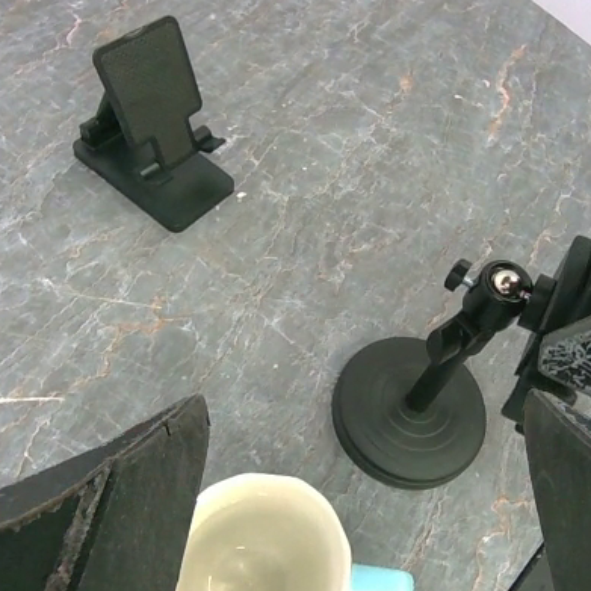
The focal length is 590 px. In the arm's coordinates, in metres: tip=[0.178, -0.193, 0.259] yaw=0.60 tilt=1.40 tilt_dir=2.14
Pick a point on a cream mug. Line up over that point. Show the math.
Cream mug: pixel (256, 572)
Going straight down, the gripper lands at: (300, 531)
Gap right in the image ≈ -0.018 m
Gap up in the image ≈ -0.012 m
Image right, in the arm's axes = (cos(yaw), sin(yaw)) = (cos(0.60), sin(0.60)) = (0.825, 0.565)
Image up, in the arm's axes = (-sin(yaw), cos(yaw)) = (-0.565, 0.825)
Move = gap right × image right + gap up × image up = -0.018 × (0.825, 0.565) + (-0.012) × (-0.565, 0.825) = (-0.008, -0.020) m
Goal = tip + move = (0.178, -0.193) + (-0.008, -0.020) = (0.170, -0.213) m
Distance to move = √((-0.008)² + (-0.020)²) = 0.022 m
Lined up before moving (within 0.02 m)? 0.022 ≥ 0.02, so no
